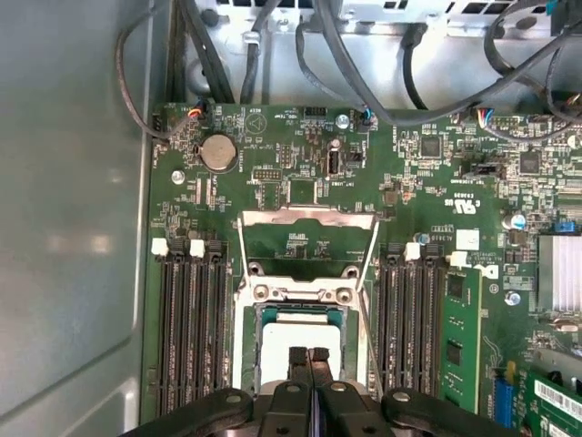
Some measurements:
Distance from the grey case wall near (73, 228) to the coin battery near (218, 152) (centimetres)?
8.8 centimetres
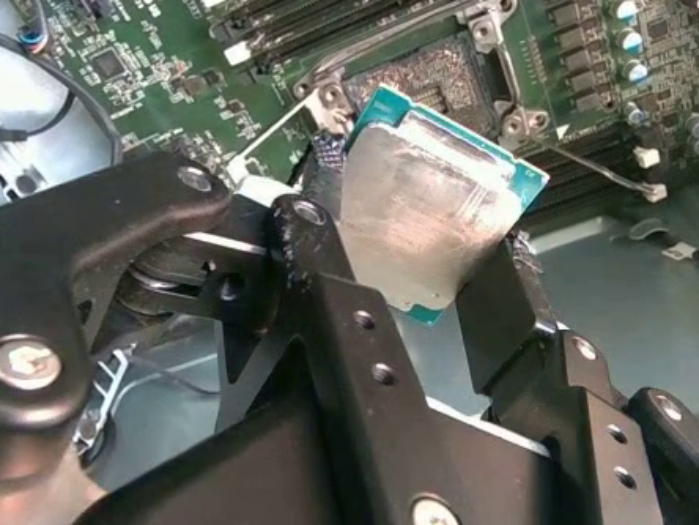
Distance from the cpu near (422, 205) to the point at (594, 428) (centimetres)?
6.7 centimetres
